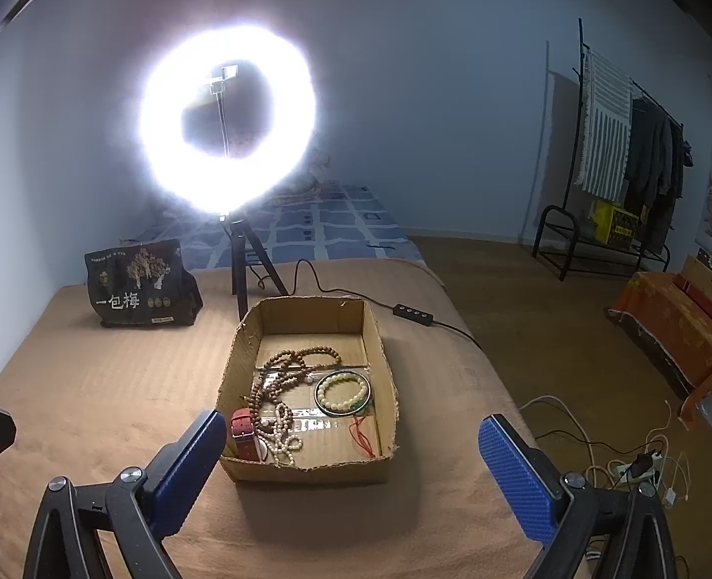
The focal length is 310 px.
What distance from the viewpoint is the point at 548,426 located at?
2.166 feet

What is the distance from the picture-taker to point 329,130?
4.992 feet

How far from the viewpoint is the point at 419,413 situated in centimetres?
34.1

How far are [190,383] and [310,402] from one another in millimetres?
176

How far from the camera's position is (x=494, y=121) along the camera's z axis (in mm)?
1541

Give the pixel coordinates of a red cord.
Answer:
(361, 439)

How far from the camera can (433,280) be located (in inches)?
25.89

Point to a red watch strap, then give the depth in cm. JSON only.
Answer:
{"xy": [244, 427], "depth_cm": 24.3}

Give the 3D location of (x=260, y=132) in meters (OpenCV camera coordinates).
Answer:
(-0.129, -0.221, 0.369)

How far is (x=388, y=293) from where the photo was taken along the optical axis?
1.934 ft

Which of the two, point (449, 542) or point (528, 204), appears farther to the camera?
point (528, 204)

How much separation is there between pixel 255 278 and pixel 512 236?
1.91 meters

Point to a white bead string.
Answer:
(285,436)

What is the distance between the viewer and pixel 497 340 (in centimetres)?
101.8

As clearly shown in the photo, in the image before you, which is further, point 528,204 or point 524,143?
point 528,204

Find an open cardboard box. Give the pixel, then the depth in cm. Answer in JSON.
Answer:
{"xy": [373, 337], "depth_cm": 39.3}

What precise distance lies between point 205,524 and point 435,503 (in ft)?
0.75

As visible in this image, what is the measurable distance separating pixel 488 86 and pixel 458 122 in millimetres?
341

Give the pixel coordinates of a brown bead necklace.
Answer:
(297,357)

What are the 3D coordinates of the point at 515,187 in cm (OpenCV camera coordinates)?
(105.9, -70.8, 177.1)

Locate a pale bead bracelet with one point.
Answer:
[342,389]

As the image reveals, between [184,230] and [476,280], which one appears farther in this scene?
[476,280]

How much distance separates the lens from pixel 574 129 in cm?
153.5
